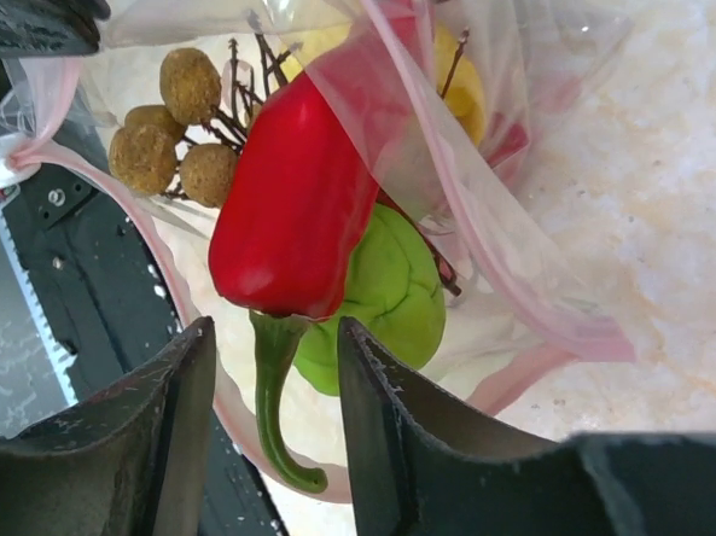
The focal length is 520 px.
If you spun the picture half a turn, which of the red pepper near column 300, row 203 or the green fruit near column 390, row 293 would sit higher in the frame?
the green fruit
If pixel rows were numbered from the bottom of the photo upward, which of the red pepper near column 300, row 203 or the green fruit near column 390, row 293 would sit on a lower-numbered row?
the green fruit
